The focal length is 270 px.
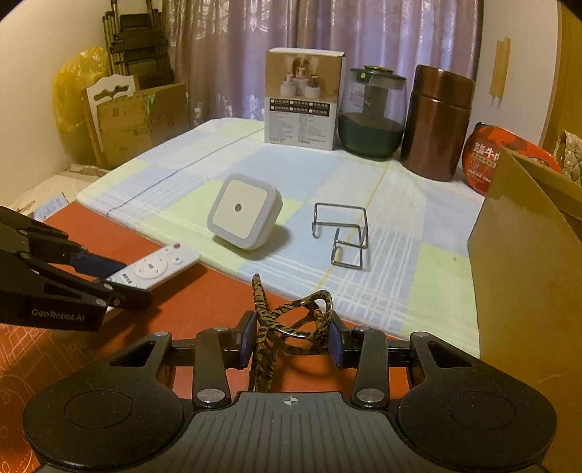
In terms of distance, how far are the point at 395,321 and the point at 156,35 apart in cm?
208.2

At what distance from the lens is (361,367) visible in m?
0.070

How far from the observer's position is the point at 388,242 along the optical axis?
277 mm

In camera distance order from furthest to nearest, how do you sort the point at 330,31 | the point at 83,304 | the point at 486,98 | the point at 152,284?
1. the point at 330,31
2. the point at 486,98
3. the point at 152,284
4. the point at 83,304

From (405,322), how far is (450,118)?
0.349 metres

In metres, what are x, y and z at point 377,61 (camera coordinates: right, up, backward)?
(0.411, 0.892, -1.000)

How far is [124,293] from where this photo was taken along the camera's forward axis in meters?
0.155

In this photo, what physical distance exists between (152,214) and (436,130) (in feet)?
1.443

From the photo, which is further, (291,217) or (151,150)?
(151,150)

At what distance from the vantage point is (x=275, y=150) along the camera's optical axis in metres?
0.459

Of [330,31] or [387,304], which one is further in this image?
[330,31]

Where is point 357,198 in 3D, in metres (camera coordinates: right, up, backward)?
(0.088, 0.070, -0.344)

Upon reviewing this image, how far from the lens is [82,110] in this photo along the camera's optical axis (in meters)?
0.950

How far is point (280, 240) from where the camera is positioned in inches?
10.82

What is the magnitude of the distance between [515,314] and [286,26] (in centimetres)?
150.3

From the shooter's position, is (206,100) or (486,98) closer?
(486,98)

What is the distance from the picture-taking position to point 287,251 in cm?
26.2

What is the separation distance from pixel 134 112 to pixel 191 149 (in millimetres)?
713

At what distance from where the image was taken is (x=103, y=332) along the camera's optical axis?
0.179m

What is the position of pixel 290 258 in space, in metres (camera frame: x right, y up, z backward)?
(0.001, -0.006, -0.255)

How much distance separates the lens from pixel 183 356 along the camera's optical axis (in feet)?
0.278

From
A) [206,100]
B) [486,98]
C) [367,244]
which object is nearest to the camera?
[367,244]

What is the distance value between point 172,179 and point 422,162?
404 millimetres
